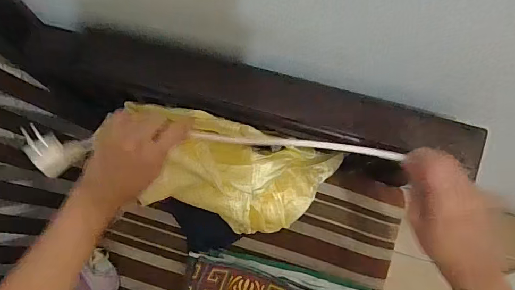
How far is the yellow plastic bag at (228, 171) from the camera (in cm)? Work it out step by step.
Edge pixels: (142, 106), (339, 165)
Physical span ≈ 29.1 cm
Apparent span = √((339 − 142)² + (165 − 106)²) = 206 px
Focal length ≈ 380 px
Distance from the camera = focal length × physical span / apparent span = 380 × 29.1 / 206 = 53.7 cm
